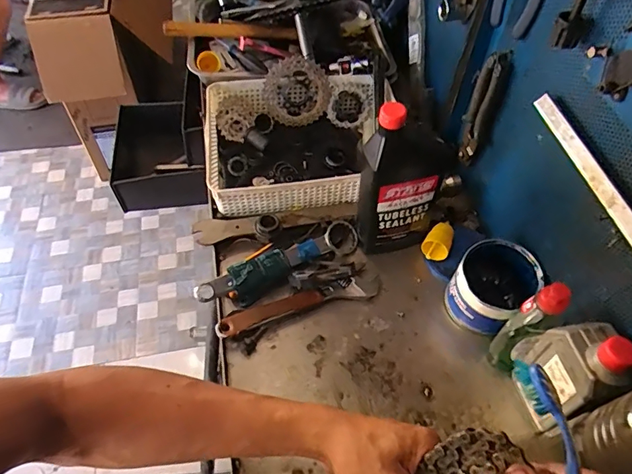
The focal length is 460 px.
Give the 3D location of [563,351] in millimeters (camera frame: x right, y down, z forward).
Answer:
(260, 120, 481)

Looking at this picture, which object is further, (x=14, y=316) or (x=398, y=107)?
(x=14, y=316)

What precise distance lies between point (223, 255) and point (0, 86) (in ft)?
7.32

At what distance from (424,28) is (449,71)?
0.437 ft

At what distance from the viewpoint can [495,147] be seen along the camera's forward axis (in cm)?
67.9

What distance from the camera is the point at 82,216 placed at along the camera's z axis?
1.85 m

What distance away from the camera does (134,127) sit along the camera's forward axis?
1.36 meters

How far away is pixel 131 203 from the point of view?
1.25 m

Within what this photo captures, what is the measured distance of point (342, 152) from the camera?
2.610 feet

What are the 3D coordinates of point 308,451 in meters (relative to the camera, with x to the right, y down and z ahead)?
(-0.006, 0.178, 0.383)

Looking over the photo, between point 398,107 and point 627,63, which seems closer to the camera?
point 627,63

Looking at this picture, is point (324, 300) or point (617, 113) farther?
point (324, 300)

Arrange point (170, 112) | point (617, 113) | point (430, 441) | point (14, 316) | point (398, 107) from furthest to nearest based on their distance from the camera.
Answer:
point (14, 316)
point (170, 112)
point (398, 107)
point (617, 113)
point (430, 441)

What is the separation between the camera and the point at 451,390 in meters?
0.60

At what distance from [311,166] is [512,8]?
1.249 ft

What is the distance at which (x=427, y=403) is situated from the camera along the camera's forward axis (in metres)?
0.58

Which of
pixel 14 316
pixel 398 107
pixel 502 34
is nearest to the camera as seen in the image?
pixel 398 107

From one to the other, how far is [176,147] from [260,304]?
83.4cm

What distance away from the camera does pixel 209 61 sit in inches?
33.14

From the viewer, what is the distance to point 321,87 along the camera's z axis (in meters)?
0.83

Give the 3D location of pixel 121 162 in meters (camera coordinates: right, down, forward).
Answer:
(-0.530, -0.203, 1.254)

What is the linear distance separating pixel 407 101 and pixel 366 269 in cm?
39.9

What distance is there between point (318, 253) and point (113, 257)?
4.232ft
